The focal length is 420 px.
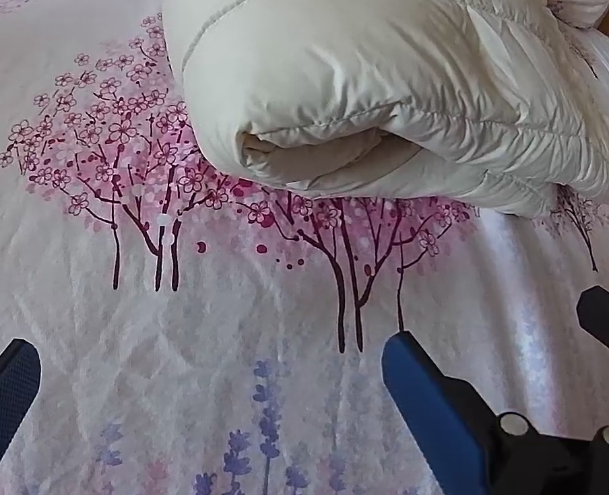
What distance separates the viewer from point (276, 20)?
0.354ft

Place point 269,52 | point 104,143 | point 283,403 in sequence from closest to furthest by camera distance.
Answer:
point 269,52 → point 283,403 → point 104,143

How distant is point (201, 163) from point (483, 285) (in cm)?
14.8

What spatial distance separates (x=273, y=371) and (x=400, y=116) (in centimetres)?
9.9

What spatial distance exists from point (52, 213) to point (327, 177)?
4.48 inches

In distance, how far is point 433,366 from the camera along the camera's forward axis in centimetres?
9.9

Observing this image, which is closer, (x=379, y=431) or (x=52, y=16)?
(x=379, y=431)

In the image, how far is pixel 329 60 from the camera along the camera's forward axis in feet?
0.34

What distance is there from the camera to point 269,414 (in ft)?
0.47

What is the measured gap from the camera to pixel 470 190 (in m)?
0.18

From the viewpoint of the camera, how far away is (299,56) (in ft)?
0.34

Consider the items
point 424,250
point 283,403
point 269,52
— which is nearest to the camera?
point 269,52

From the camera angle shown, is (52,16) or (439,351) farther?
(52,16)

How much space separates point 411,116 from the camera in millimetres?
116

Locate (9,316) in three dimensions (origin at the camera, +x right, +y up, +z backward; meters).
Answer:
(-0.109, -0.028, -0.125)

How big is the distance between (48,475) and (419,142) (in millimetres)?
168

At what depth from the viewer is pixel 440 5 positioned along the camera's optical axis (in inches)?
4.80

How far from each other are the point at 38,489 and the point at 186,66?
0.16m

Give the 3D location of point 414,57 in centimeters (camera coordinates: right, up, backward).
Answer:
(3.5, 5.4, -11.0)

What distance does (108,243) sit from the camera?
15.2 cm

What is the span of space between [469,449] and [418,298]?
4.36 inches

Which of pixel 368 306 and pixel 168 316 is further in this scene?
pixel 368 306

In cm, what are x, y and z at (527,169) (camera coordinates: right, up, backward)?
(9.9, 3.1, -16.1)
